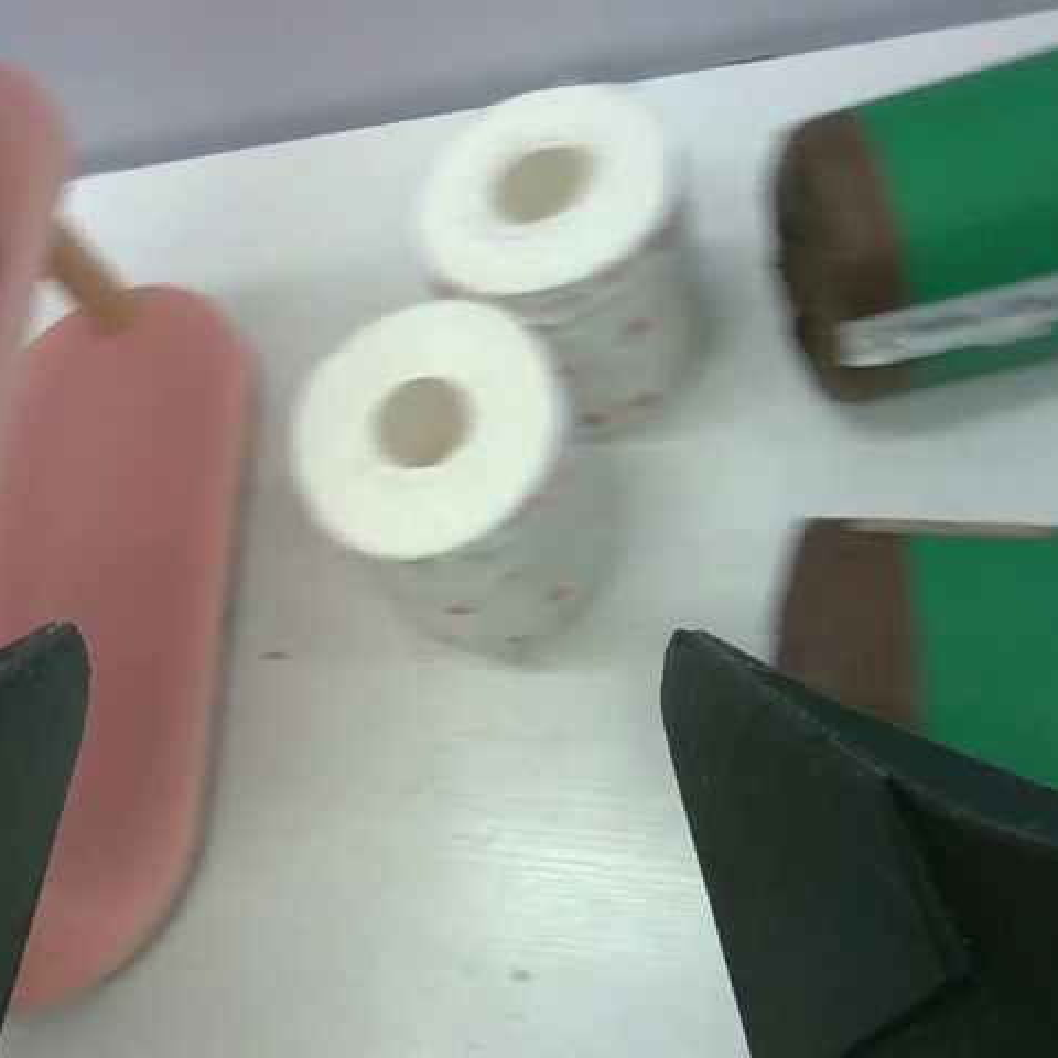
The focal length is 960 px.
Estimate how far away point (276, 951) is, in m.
0.410
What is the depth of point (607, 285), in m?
0.369
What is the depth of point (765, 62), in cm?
52.3
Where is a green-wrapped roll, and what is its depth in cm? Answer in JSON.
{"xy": [979, 188], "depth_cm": 33.3}
